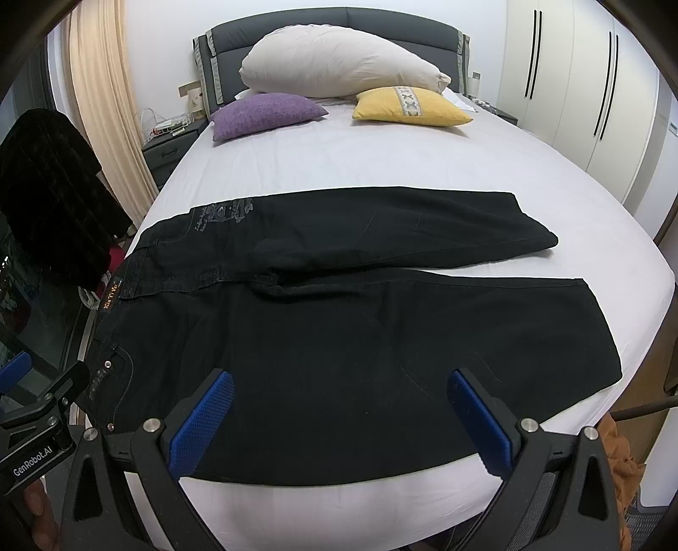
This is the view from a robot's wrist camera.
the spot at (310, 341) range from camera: 27.0 centimetres
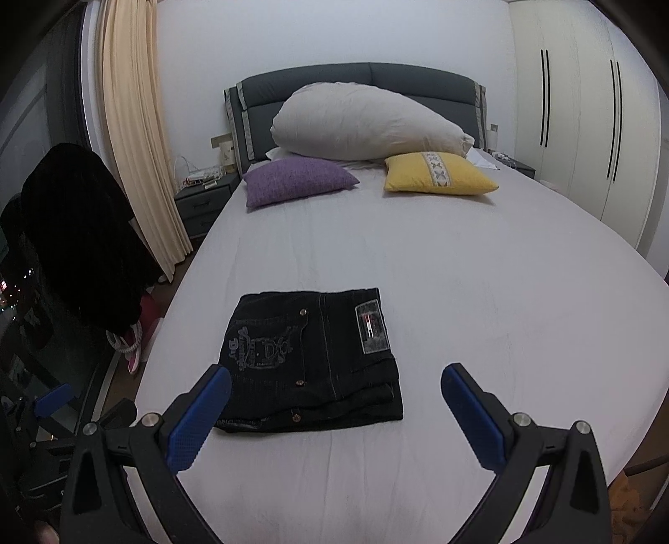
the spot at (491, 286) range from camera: 43.4 centimetres
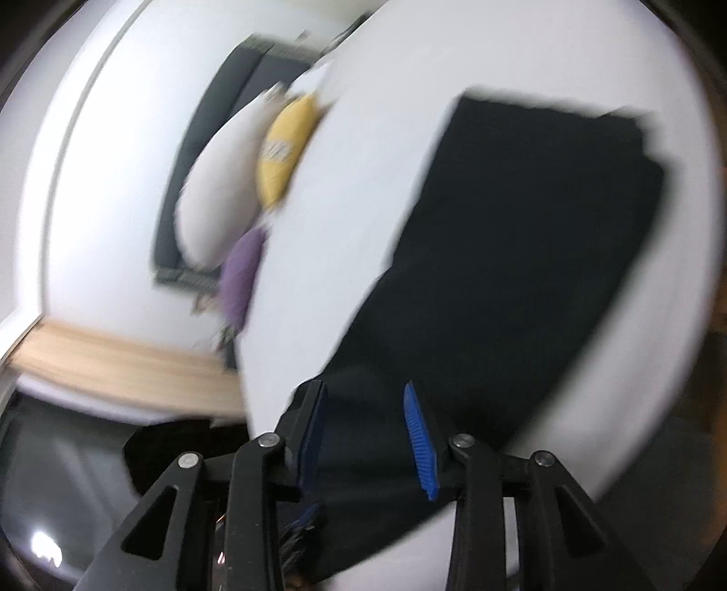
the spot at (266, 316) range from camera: 70.2 centimetres
